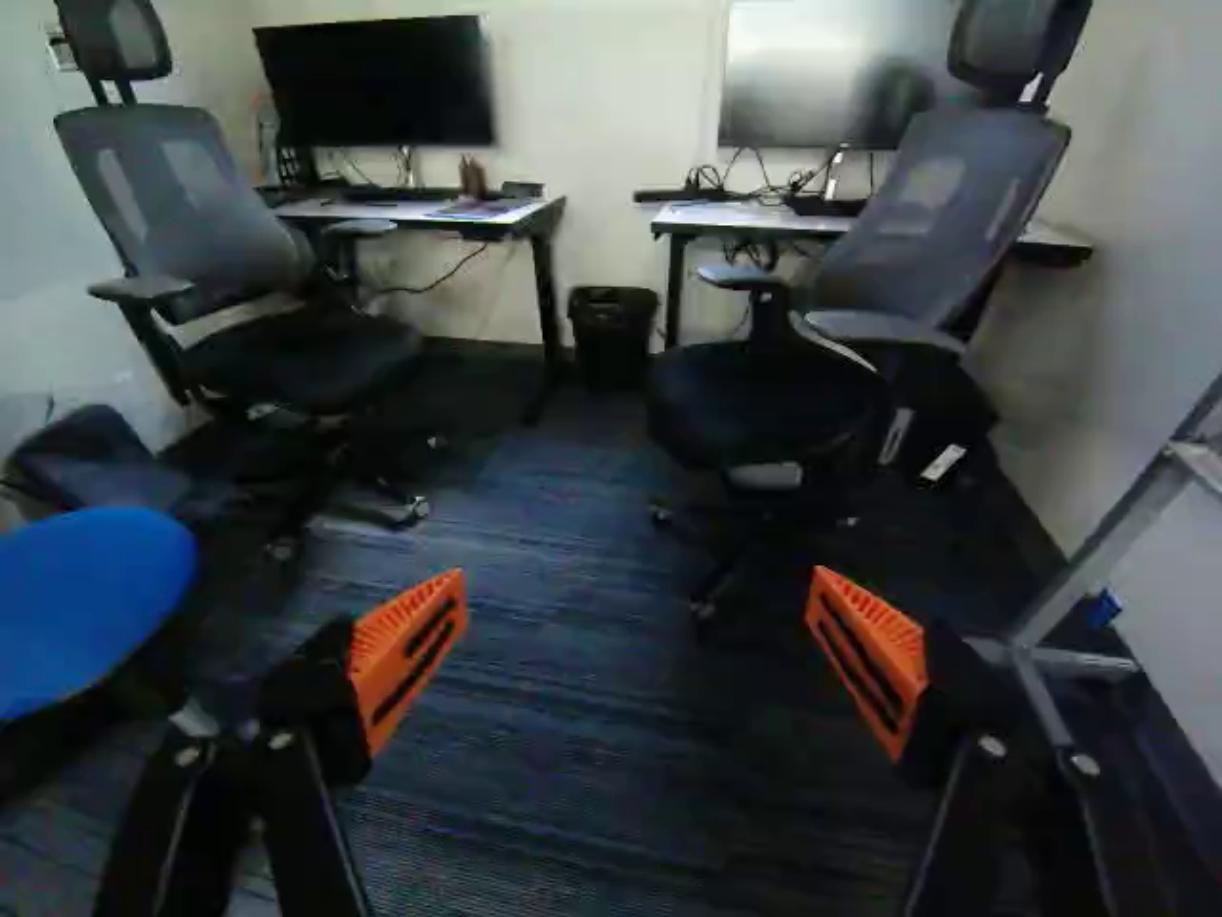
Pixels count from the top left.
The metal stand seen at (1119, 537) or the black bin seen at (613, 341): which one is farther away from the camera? the black bin
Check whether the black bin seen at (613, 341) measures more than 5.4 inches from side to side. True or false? true
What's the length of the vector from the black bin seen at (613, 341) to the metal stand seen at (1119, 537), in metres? around 1.643 metres
